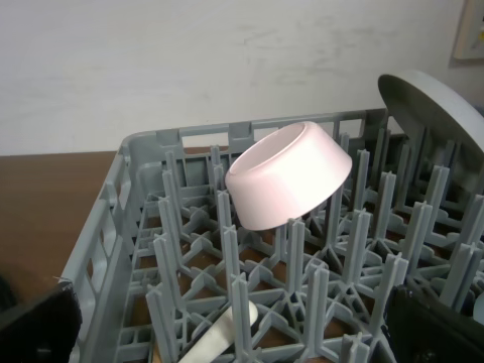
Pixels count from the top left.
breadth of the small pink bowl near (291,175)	103 mm
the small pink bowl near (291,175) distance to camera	261 mm
